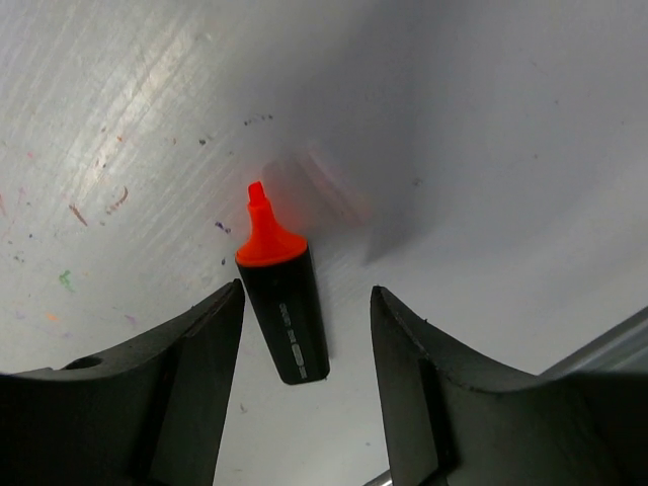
Range to point (53, 354)? Use centimetres. Just the number.
17.9
Distance from camera to point (325, 14): does it exceed 5 cm? Yes or no?
Yes
Report the depth value at point (431, 100). Use centimetres. Just the number.
13.2
Estimate depth: point (534, 197). Use centimetres. Just the number.
15.4
Estimate how far from the lens point (633, 178) is. Use centimetres. Just the number.
15.3
I need the depth offset of point (346, 330) relative to point (596, 55), please. Use centimetres. Just the number.
5.6
